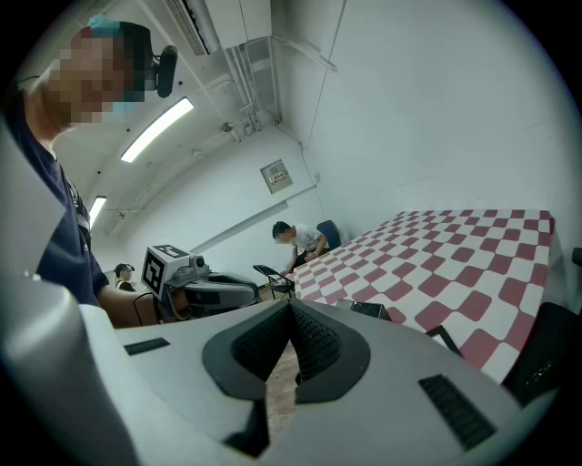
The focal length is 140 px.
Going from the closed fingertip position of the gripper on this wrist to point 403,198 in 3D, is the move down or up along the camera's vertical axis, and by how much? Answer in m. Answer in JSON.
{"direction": "up", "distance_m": 0.307}

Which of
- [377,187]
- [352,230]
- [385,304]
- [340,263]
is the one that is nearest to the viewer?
[385,304]

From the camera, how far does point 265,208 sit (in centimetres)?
260.9

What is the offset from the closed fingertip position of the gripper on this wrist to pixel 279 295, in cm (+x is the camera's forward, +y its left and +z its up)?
(212.1, 19.0, -104.3)

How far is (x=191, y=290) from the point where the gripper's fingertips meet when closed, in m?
0.159

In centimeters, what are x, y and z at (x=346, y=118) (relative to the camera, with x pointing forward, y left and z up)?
(99.1, -49.7, 102.2)

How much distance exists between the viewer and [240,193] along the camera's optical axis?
2.573m

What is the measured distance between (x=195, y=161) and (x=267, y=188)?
175.0 centimetres

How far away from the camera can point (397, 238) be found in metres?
0.631

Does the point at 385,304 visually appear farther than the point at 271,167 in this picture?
No

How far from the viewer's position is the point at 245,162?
2.511m

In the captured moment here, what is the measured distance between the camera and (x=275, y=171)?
2543mm

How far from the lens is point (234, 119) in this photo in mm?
1986

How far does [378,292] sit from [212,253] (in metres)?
3.070

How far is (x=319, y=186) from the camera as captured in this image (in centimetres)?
252.3

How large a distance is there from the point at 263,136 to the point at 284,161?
2.339 feet

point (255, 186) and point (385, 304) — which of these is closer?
point (385, 304)

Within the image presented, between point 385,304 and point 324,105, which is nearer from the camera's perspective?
point 385,304

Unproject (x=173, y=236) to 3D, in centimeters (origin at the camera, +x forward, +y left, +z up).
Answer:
(261.9, 273.8, -10.9)

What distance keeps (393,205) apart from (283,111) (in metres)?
2.494

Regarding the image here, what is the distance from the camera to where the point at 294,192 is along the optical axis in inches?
101.86

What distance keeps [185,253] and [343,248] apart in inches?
35.49

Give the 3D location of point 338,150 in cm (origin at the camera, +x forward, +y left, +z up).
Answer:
(140.8, -55.0, 93.4)

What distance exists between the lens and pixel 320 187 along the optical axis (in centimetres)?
253.3

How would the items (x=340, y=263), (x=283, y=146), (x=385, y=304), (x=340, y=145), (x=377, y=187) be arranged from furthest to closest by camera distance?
(x=283, y=146) > (x=340, y=145) > (x=377, y=187) > (x=340, y=263) > (x=385, y=304)

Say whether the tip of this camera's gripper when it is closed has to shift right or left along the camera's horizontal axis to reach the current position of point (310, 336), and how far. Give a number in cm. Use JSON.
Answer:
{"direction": "right", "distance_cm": 2.0}

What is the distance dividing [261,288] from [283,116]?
139.91 inches
